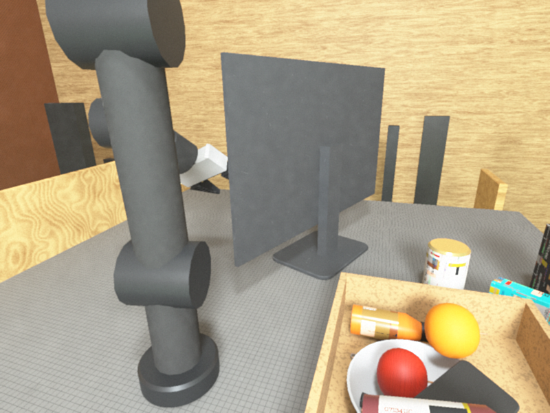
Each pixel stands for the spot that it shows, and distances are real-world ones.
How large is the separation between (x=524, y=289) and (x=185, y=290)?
545 millimetres

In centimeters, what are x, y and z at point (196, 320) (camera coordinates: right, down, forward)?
(-10.8, 15.8, 45.4)

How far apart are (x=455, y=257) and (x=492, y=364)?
0.584 feet

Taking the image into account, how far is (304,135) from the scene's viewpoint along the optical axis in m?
0.678

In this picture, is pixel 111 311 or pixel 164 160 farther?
pixel 111 311

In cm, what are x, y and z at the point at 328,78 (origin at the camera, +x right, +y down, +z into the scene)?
(11.4, -27.5, 70.2)

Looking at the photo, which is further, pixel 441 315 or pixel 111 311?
pixel 111 311

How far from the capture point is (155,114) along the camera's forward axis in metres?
0.334

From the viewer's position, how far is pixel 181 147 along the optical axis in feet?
1.997

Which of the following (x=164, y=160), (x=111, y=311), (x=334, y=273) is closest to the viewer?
(x=164, y=160)

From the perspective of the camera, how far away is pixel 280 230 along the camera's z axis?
68.0 centimetres

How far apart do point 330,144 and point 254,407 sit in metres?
0.529

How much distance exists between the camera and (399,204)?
1191 mm

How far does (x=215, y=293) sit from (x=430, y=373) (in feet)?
1.354

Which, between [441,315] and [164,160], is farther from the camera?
[441,315]

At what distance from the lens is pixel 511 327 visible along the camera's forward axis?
0.534 m

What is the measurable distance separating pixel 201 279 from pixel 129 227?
0.110m

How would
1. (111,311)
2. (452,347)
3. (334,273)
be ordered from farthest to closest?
(334,273) → (111,311) → (452,347)

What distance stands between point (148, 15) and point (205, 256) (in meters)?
0.281

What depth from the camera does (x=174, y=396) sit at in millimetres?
426

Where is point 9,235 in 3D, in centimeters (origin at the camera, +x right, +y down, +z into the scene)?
(-60.9, 6.5, 74.9)

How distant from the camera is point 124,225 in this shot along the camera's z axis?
105.2cm

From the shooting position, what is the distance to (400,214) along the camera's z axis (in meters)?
1.098
